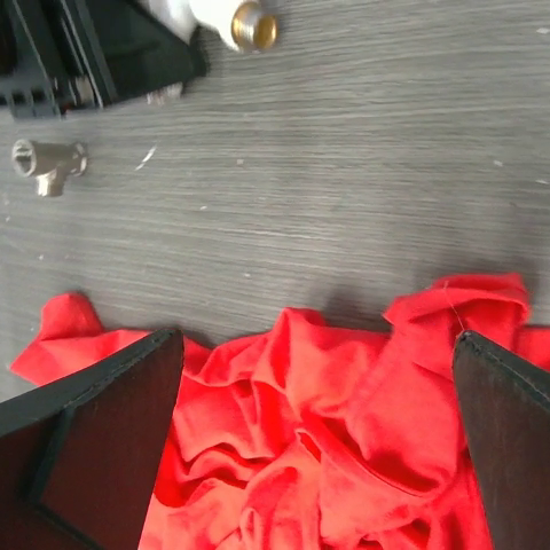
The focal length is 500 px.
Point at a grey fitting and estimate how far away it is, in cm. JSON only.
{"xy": [45, 160], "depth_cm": 34.7}
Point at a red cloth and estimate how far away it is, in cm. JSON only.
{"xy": [314, 461], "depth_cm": 27.5}
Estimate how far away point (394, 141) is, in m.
0.254
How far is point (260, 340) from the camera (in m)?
0.303
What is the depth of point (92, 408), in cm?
9.3
